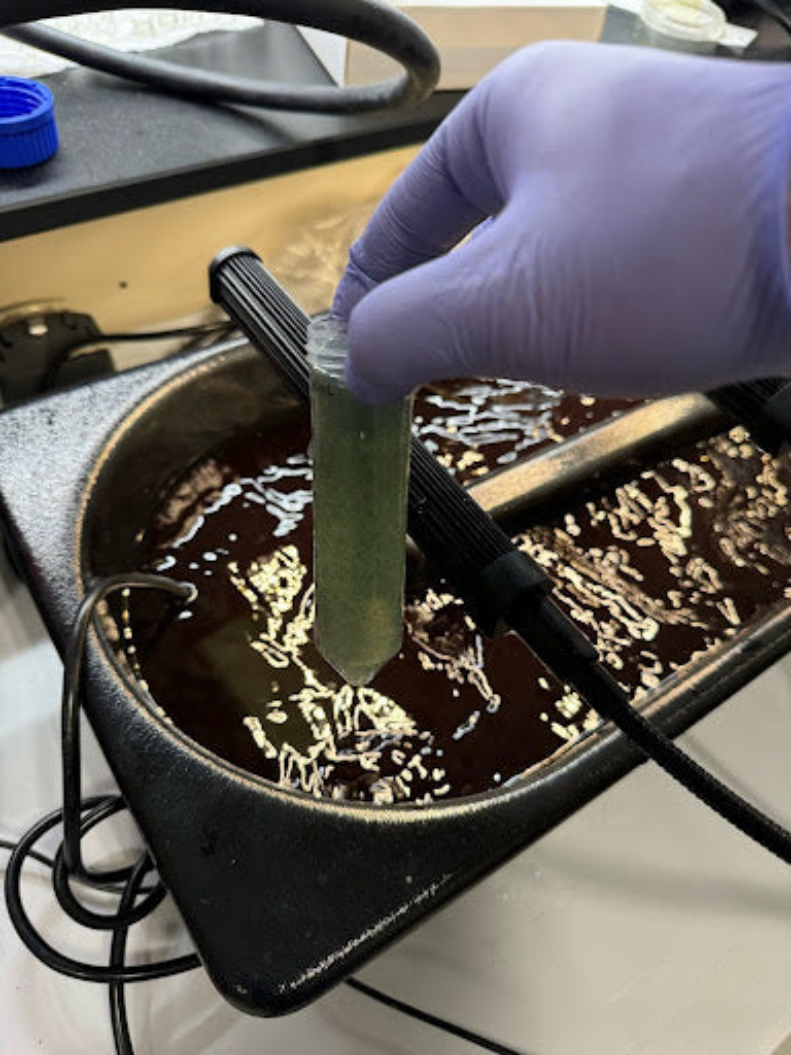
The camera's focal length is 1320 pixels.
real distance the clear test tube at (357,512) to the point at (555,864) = 164 mm
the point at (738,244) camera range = 315 mm
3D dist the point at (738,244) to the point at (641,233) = 23 mm
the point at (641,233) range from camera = 321 mm
